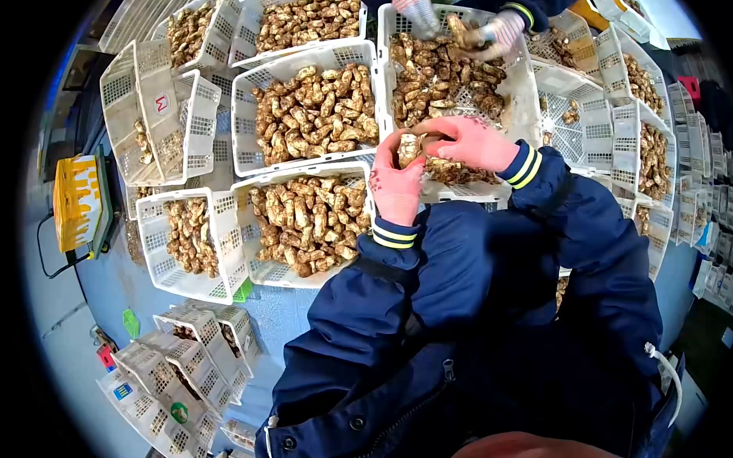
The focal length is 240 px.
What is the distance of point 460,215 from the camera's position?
358 mm

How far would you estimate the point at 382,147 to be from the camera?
1.064ft

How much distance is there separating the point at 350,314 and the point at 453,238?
0.193 m

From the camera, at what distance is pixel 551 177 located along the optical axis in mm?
218

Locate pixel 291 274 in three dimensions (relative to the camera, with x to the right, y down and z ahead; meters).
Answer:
(-0.252, 0.152, 0.763)

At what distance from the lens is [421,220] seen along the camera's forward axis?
0.398m

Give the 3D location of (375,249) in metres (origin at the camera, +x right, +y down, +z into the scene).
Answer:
(0.012, 0.027, 0.318)

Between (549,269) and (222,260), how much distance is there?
0.754m

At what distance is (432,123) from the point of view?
0.295m

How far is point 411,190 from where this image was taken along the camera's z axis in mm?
324

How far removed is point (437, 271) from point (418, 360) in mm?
179

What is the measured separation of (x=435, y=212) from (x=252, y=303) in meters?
0.910

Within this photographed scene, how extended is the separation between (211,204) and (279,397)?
513 mm

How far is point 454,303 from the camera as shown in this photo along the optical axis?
0.357 meters

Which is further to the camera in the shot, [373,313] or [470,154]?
[373,313]

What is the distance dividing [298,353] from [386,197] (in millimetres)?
241

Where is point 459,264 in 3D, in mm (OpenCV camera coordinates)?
(146, 56, 354)

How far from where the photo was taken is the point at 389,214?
32.6 centimetres

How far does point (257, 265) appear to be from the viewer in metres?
0.782
